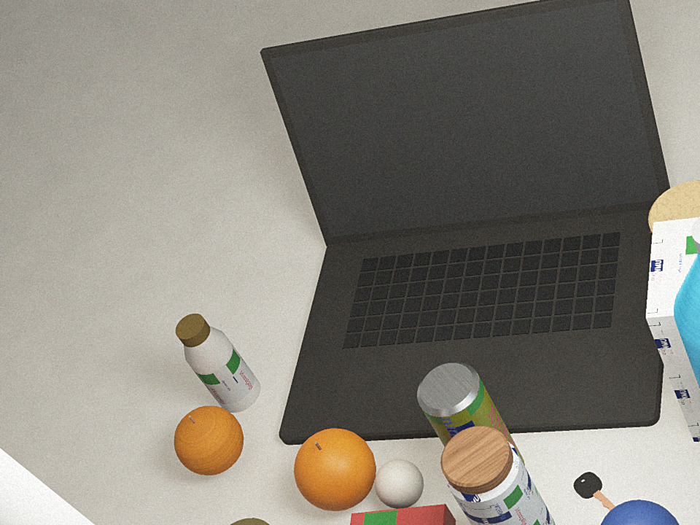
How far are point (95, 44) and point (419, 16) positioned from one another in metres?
0.475

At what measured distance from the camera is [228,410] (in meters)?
1.447

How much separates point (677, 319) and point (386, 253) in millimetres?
512

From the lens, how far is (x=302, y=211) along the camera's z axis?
159.7 cm

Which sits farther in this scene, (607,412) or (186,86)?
(186,86)

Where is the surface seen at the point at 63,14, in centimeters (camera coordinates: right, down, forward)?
(-39.5, -34.2, 204.5)

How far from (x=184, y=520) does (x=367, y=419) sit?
0.196m

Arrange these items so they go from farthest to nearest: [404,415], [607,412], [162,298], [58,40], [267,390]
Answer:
[58,40], [162,298], [267,390], [404,415], [607,412]

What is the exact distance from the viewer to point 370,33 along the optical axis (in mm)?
1388

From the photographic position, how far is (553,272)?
1.389 meters

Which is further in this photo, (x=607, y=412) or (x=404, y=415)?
(x=404, y=415)

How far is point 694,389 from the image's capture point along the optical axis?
46.12 inches

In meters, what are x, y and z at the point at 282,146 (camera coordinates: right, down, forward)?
(-0.076, -0.131, 1.680)

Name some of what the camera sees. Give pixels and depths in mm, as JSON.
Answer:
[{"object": "laptop", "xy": [477, 218], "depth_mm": 1458}, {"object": "key", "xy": [591, 488], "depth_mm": 1234}]

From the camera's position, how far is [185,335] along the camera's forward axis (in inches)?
54.20

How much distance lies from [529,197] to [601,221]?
2.86 inches

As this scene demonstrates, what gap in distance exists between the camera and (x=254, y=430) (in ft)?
4.664

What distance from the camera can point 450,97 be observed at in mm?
1397
